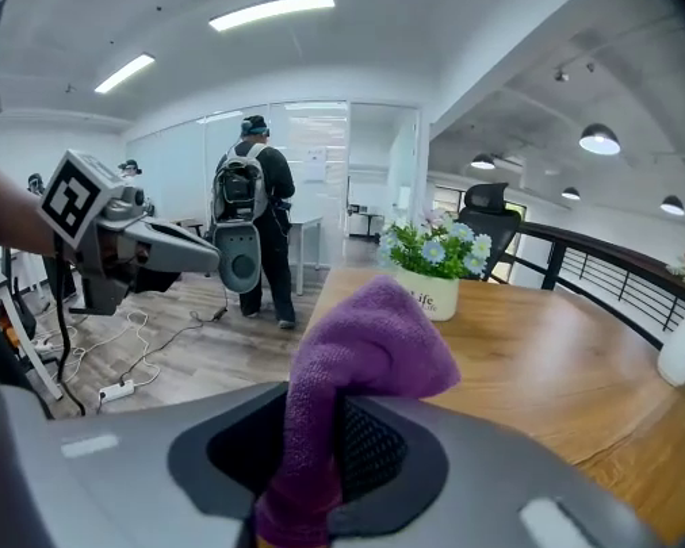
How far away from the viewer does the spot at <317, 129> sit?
About 245 cm
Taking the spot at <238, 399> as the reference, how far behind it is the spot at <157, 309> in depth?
About 142 cm
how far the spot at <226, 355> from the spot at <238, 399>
About 142 cm
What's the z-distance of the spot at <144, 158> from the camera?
About 243 cm
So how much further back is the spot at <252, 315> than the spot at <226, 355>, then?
About 47 cm
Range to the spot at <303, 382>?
About 8 cm
